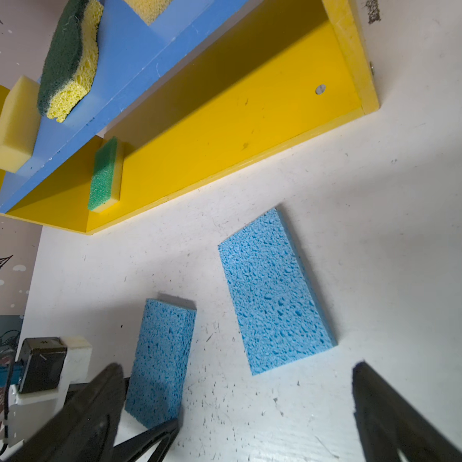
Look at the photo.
A person stands opposite the camera, facing it. Is 'reach left from the blue sponge at (286, 332)' the right advice for getting the green sponge at (109, 156)? no
From the camera's view, which side of the blue sponge at (286, 332) faces away from the green sponge at (109, 156), right or left, so a sideways reach there won't hit the green sponge at (109, 156)? right
Which half of the picture would contain the yellow sponge at (12, 149), right or left, after a flip that keeps the top and bottom edges where they are? right
